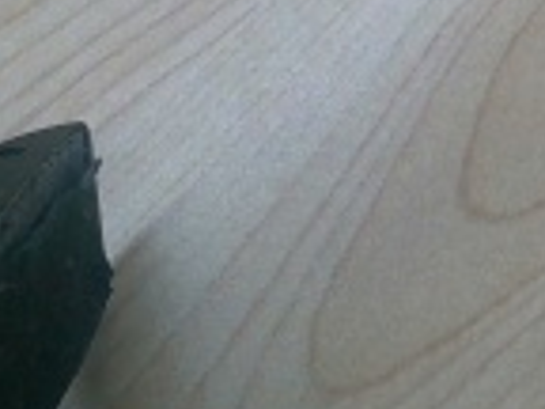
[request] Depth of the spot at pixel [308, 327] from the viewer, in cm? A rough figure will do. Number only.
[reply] 12
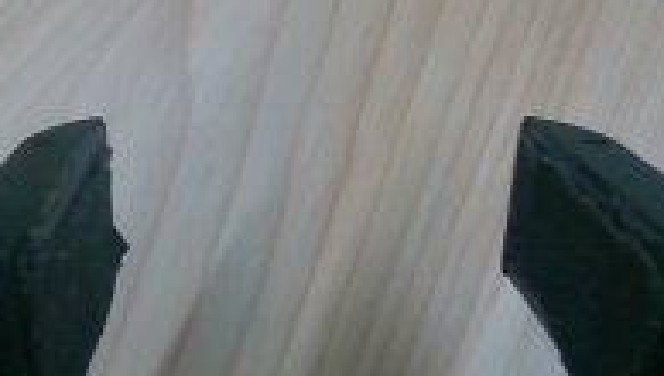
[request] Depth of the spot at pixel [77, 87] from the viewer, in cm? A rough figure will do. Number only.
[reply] 14
